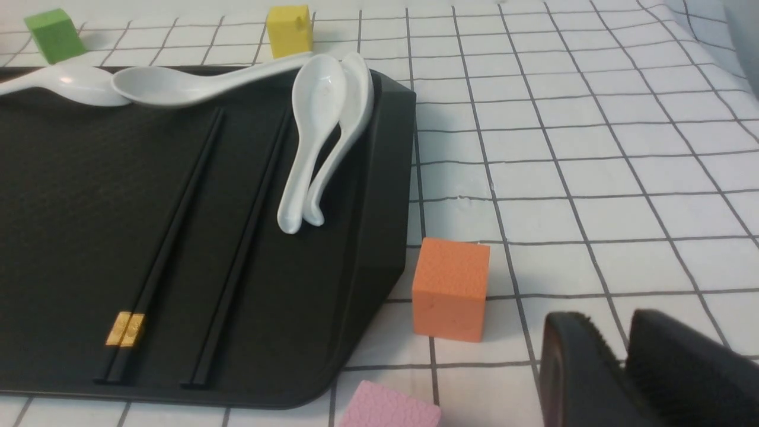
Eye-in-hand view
**Question:** Looking at the orange cube at [449, 288], how wide is it?
1: 3.1 cm
2: 4.9 cm
**Answer:** 1

**Question:** I want the one farther from the camera, the white spoon at [320, 79] or the black tray.
1: the white spoon
2: the black tray
**Answer:** 1

**Question:** Estimate the distance that separates the green cube at [51, 25] and the orange cube at [449, 288].
1: 19.2 cm
2: 41.4 cm
**Answer:** 2

**Question:** Between the pink block and the orange cube at [449, 288], which is nearer the lens?
1: the pink block
2: the orange cube
**Answer:** 1

**Question:** Please report the distance between the lens and the green cube at [51, 25].
1: 21.7 cm
2: 10.7 cm
3: 44.3 cm
4: 5.2 cm
**Answer:** 3

